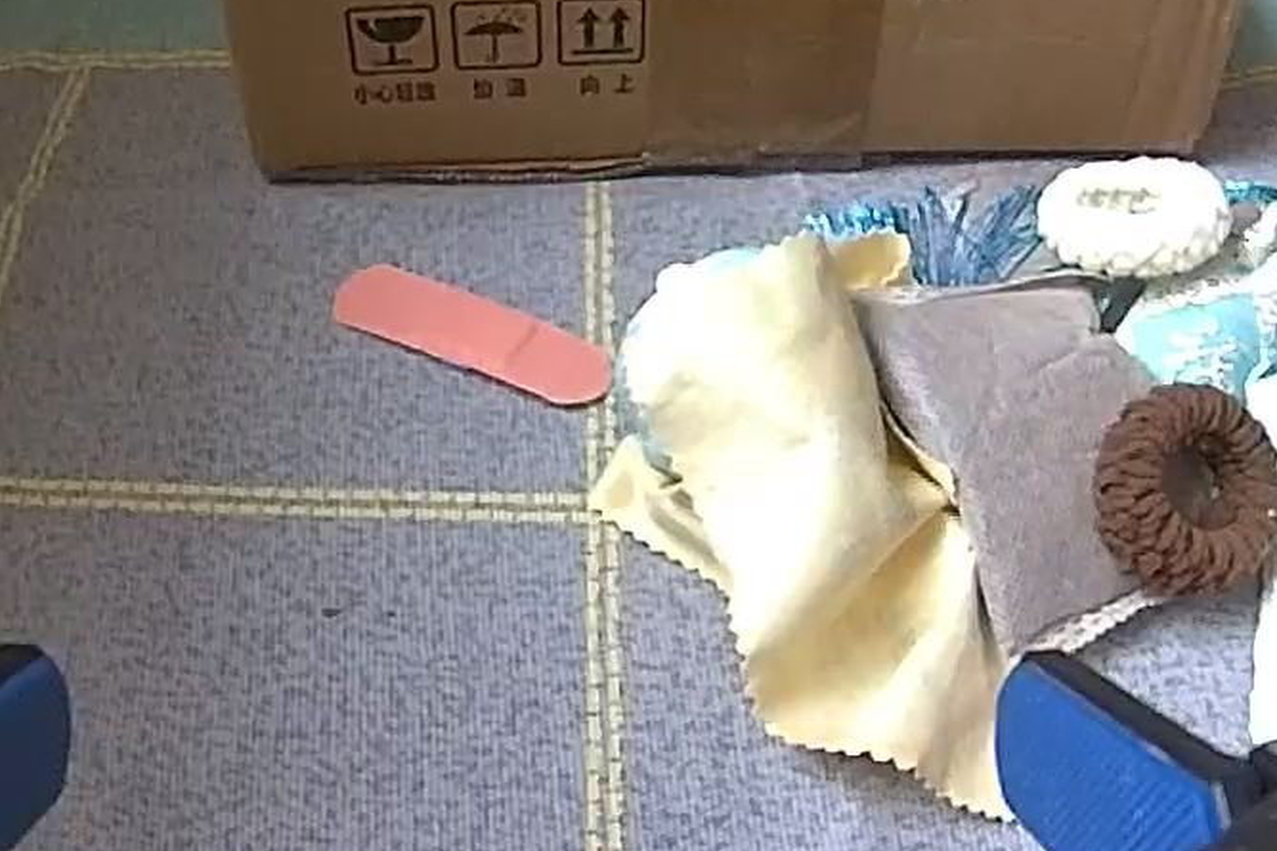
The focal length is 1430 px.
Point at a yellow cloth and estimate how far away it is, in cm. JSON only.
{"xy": [832, 544], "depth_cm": 24.4}
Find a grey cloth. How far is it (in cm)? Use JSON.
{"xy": [1002, 379], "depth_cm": 27.0}
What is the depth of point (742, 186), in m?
0.352
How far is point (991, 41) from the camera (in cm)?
32.8
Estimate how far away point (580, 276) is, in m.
0.332
